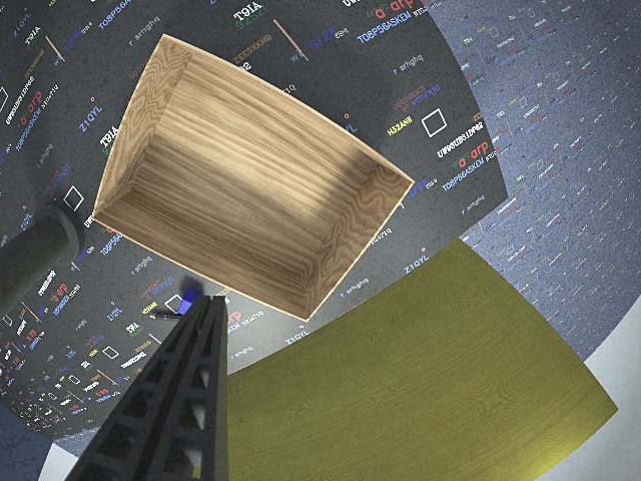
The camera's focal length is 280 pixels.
Let me know the depth of the bin at column 242, row 181.
a. 70.0 centimetres
b. 45.1 centimetres
c. 18.8 centimetres
d. 29.1 centimetres
d.
Tell me the distance between the camera and the cube at column 187, row 300.
a. 63.7 centimetres
b. 32.2 centimetres
b.
I'd like the distance from the camera to the surface at column 499, row 215.
a. 116.2 centimetres
b. 65.0 centimetres
c. 36.4 centimetres
a.
Estimate the true distance between the cube at column 187, row 300 and the bin at column 242, row 181.
a. 31.9 centimetres
b. 62.0 centimetres
c. 16.4 centimetres
c.
Please estimate how far the surface at column 539, row 211 lies from the surface at column 511, row 194.
a. 49.7 centimetres
b. 9.5 centimetres
c. 28.6 centimetres
d. 16.4 centimetres
c.
